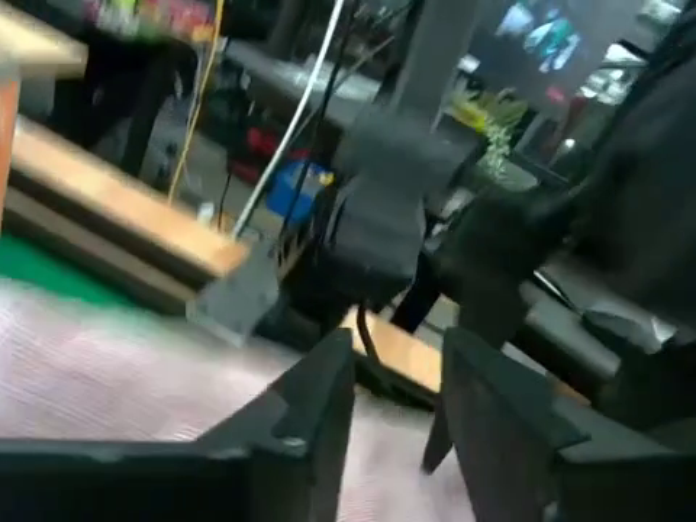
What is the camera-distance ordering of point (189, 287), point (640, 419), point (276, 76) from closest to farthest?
point (640, 419)
point (189, 287)
point (276, 76)

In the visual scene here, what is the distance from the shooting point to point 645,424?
0.477ft

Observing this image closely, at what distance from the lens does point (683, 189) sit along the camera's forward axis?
0.112 metres

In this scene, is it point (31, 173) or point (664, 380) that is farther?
point (31, 173)

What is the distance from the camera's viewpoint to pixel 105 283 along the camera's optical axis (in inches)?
14.48

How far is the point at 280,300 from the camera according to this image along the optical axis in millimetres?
362

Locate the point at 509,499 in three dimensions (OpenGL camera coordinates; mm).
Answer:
(25, -37, -71)

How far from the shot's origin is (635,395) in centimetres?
15.3

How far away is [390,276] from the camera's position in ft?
1.030

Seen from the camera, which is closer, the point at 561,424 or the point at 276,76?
the point at 561,424

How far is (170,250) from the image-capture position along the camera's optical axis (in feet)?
1.395

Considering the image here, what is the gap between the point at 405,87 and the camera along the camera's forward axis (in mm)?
325

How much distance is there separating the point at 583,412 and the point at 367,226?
244mm

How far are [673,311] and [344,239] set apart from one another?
0.204 m

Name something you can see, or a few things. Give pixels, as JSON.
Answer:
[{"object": "pink cloth", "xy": [61, 379]}]

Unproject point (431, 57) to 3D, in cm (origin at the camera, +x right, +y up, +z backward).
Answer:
(5.7, 13.9, -32.1)

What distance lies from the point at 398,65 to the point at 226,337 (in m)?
0.235
